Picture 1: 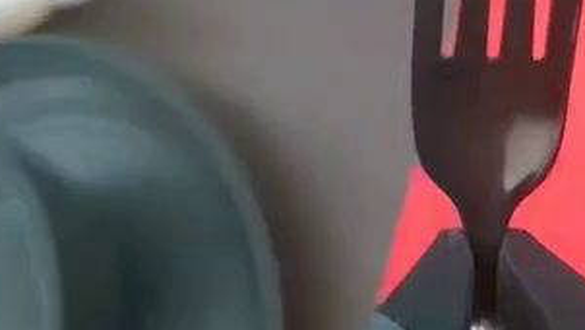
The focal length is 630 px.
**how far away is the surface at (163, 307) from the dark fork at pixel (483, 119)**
214 millimeters

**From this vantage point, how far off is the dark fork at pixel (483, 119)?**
94 millimeters

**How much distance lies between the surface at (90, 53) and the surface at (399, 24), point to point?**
129 millimeters

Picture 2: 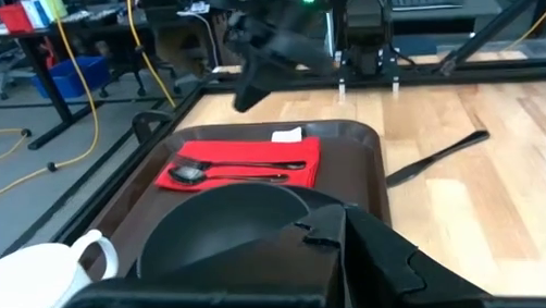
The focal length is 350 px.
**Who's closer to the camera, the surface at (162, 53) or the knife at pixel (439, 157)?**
the knife at pixel (439, 157)

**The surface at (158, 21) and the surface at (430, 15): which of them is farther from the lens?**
the surface at (158, 21)

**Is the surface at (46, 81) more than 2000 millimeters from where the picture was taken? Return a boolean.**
true

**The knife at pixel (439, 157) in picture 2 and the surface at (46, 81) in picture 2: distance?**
3066 millimeters

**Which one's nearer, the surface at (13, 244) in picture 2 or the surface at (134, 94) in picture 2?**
the surface at (13, 244) in picture 2

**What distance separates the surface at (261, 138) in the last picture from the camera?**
576 millimeters

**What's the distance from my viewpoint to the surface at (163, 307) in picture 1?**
280 millimeters

